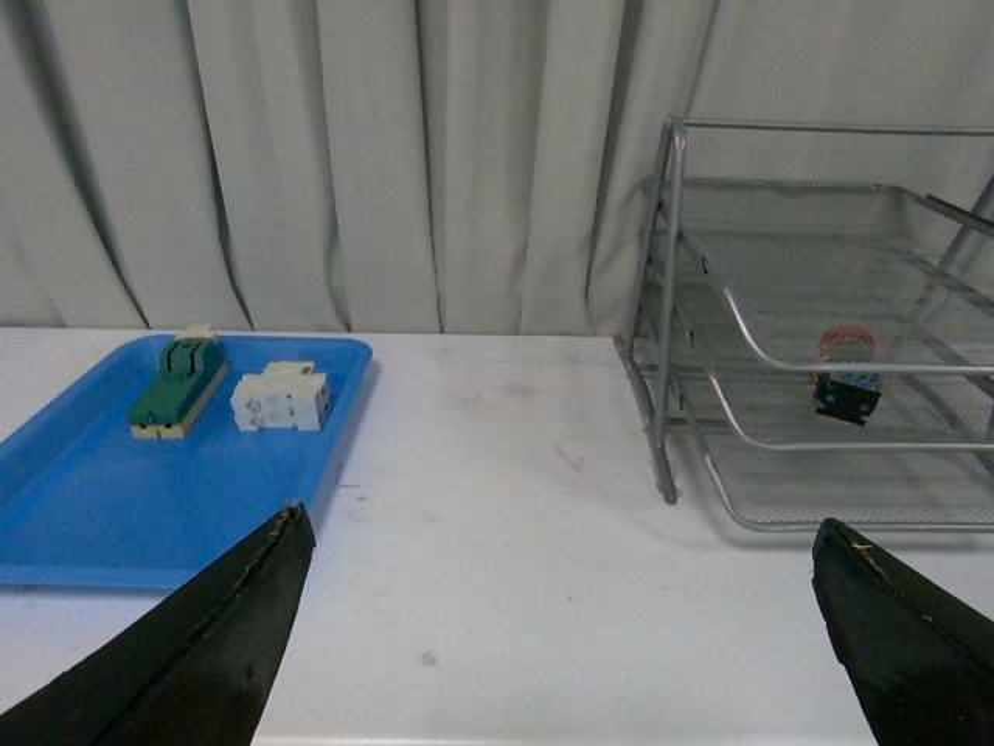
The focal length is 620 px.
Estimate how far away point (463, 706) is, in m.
0.353
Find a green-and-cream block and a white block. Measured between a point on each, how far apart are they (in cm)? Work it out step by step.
Green-and-cream block: pixel (176, 386), depth: about 58.5 cm
White block: pixel (280, 397), depth: about 56.0 cm
Difference across the image: about 10.9 cm
Depth difference = 58.5 - 56.0 = 2.5 cm
Distance = sqrt(difference across the image^2 + depth difference^2) = sqrt(10.9^2 + 2.5^2) = 11.2 cm
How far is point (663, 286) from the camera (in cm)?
50.4
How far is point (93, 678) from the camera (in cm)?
6.4
